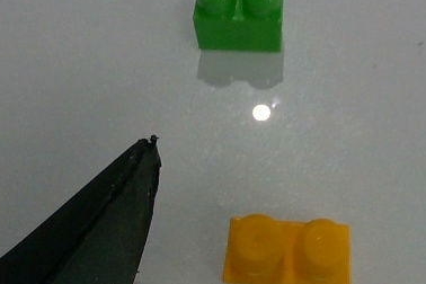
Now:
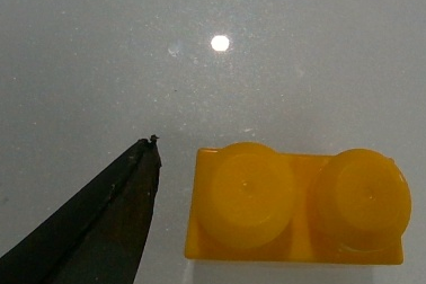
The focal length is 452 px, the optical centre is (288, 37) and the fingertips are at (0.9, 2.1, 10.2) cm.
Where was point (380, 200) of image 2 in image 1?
[328, 247]
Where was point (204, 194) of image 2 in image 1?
[233, 243]
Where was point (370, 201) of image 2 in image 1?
[322, 248]
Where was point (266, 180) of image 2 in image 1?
[266, 237]
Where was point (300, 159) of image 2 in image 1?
[289, 224]
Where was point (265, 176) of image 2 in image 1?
[265, 234]
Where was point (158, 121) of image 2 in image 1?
[206, 198]
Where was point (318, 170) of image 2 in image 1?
[298, 231]
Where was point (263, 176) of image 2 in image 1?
[264, 233]
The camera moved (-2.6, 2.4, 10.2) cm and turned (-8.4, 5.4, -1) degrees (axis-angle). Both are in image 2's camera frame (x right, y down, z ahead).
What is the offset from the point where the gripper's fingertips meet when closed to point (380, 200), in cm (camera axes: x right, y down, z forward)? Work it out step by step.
In image 1: (328, 247)
Lens distortion: small
Without the rotation = (328, 247) rotated by (8.4, -5.4, 1) degrees = (281, 171)
Disparity in x = 281 − 380 = -99 px
Pixels from centre = 281 − 288 = -7 px
Depth = (focal length × move right − pixels from centre × move ahead) ÷ disparity = (452 × (-2.6) − (-7) × 10.2) ÷ (-99) = (-1175.2 − (-71.4)) ÷ (-99) = -1103.8 ÷ (-99) = 11.1 cm
Right of the camera = (x − centre x) × depth ÷ focal length = (380 − 288) × 11.1 ÷ 452 = 2.3 cm
Down from the camera = (y − centre y) × depth ÷ focal length = (200 − 37) × 11.1 ÷ 452 = 4.0 cm
From the fingertips = (right, down, depth) − fingertips = (2.3, 4.0, 11.1) − (0.9, 2.1, 10.2) = (1.4, 1.9, 0.9) cm
Between the fingers? no
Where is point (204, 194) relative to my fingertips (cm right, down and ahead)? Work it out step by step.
In image 1: (233, 243)
Lens distortion: small
Without the rotation = (233, 243) rotated by (8.4, -5.4, 1) degrees = (190, 169)
Disparity in y = 169 − 194 = -25 px
Pixels from centre = 169 − 37 = 132 px
Depth = (focal length × move down − pixels from centre × move ahead) ÷ disparity = (452 × 2.4 − 132 × 10.2) ÷ (-25) = (1084.8 − 1346.4) ÷ (-25) = -261.6 ÷ (-25) = 10.5 cm
Right of the camera = (x − centre x) × depth ÷ focal length = (204 − 288) × 10.5 ÷ 452 = -2.0 cm
Down from the camera = (y − centre y) × depth ÷ focal length = (194 − 37) × 10.5 ÷ 452 = 3.6 cm
From the fingertips = (right, down, depth) − fingertips = (-2.0, 3.6, 10.5) − (0.9, 2.1, 10.2) = (-2.9, 1.5, 0.3) cm
Between the fingers? no
